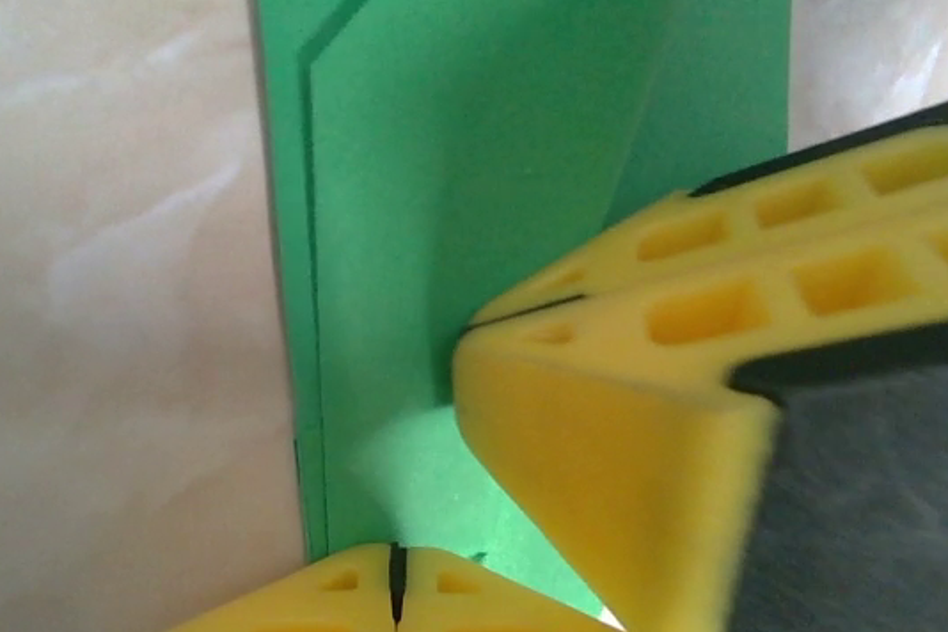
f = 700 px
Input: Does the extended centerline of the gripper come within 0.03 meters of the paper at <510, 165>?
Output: No
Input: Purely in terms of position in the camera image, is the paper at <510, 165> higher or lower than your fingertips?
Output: Higher
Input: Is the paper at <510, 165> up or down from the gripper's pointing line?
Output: Up
